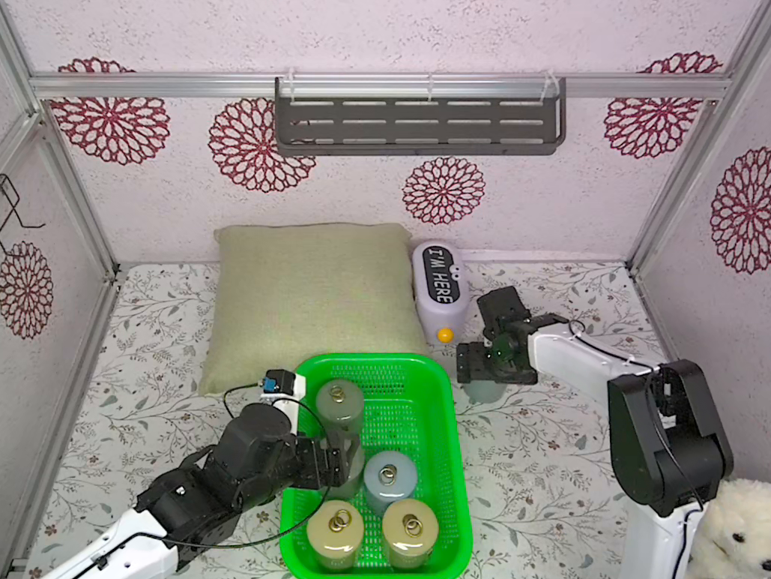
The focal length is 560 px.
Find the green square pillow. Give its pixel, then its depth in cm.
(339, 289), 101.9 cm
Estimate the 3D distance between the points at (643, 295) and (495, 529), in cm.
69.8
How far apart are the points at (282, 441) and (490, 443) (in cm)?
50.5
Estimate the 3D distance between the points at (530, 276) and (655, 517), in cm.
73.6
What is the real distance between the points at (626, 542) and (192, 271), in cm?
96.2
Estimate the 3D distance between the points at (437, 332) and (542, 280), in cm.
32.8
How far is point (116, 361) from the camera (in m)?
1.086
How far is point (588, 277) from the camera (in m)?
1.225
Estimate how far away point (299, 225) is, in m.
1.197
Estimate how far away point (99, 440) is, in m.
0.972
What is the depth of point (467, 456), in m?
0.954
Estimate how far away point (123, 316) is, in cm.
115.7
